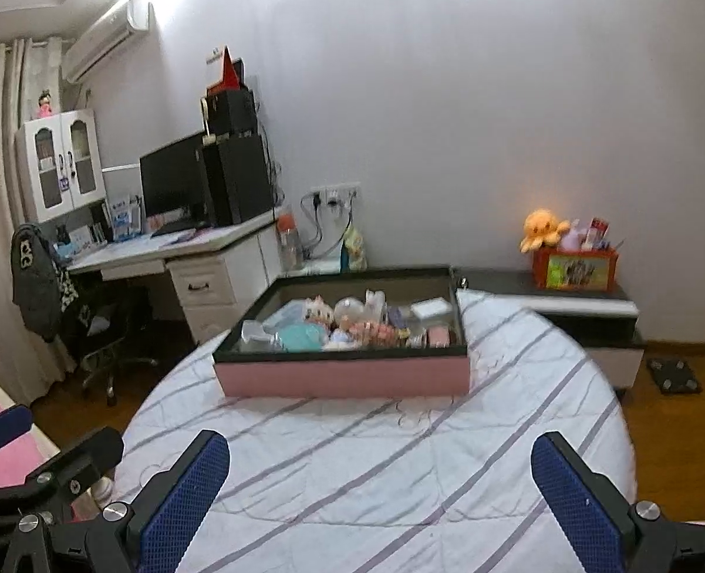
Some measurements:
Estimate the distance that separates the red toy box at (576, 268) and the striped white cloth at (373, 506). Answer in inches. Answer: 49.3 inches
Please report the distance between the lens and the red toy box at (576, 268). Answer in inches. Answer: 45.6 inches
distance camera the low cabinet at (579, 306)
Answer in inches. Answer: 42.5 inches
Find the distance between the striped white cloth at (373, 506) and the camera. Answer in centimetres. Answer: 23.7 centimetres
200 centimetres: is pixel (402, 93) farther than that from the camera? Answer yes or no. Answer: No
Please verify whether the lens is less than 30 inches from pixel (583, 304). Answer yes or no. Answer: No
